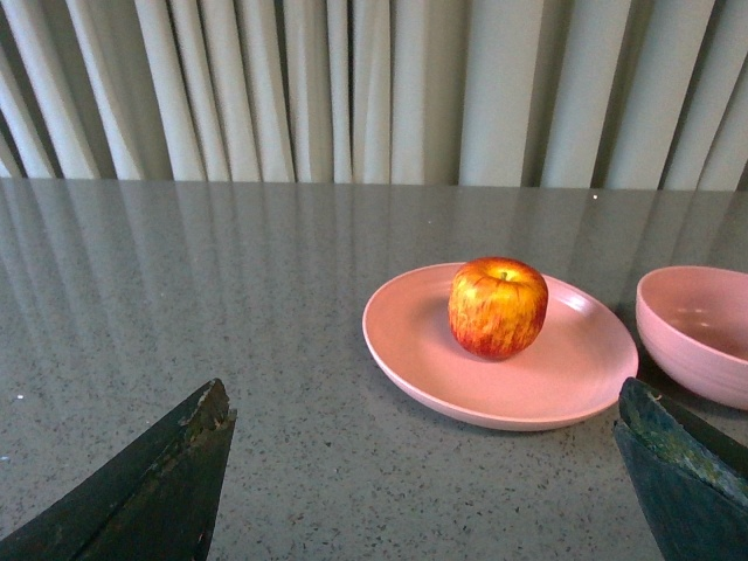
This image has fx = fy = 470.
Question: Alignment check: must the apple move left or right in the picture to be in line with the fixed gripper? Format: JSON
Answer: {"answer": "left"}

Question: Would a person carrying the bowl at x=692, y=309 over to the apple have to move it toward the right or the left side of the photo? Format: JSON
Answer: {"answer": "left"}

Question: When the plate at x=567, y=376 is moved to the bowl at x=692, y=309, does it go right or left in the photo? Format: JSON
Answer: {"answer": "right"}

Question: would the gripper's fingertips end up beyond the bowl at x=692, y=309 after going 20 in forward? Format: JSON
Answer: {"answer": true}

